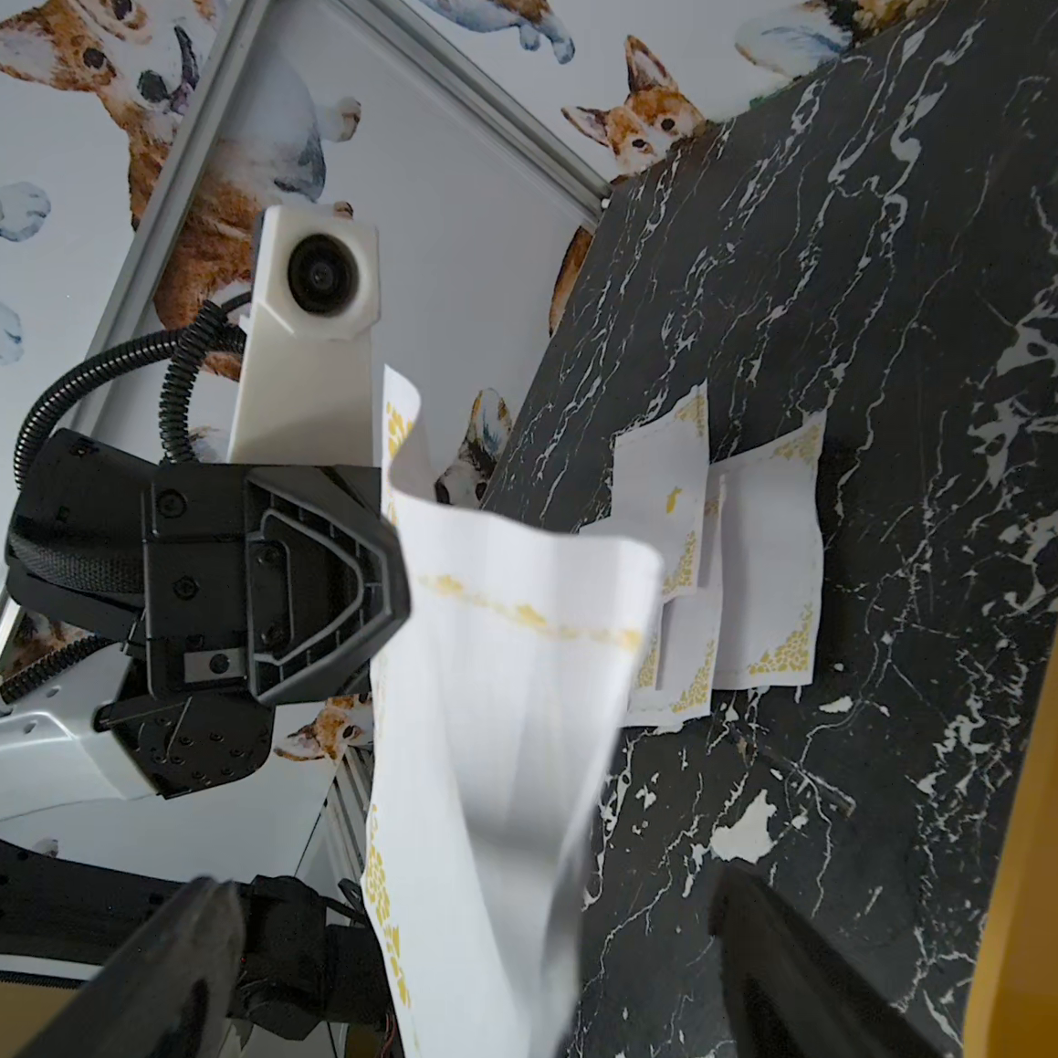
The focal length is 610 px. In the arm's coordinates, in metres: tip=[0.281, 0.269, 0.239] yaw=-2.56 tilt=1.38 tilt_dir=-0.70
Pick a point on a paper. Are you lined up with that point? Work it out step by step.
Paper: at (773, 549)
Where the gripper would land if lowered straight down: (984, 1021)
Error right in the image ≈ -0.024 m
Error up in the image ≈ 0.206 m
Image right, in the arm's axes = (cos(yaw), sin(yaw)) = (cos(-2.56), sin(-2.56)) = (-0.836, -0.549)
Image up, in the arm's axes = (-sin(yaw), cos(yaw)) = (0.549, -0.836)
Move = error right * image right + error up * image up = -0.024 * (-0.836, -0.549) + 0.206 * (0.549, -0.836) = (0.133, -0.159) m
New position = tip + move = (0.281, 0.269) + (0.133, -0.159) = (0.414, 0.110) m
Distance to move = sqrt(0.133^2 + (-0.159)^2) = 0.207 m
Lined up (within 0.02 m)? 0.207 >= 0.02, so no
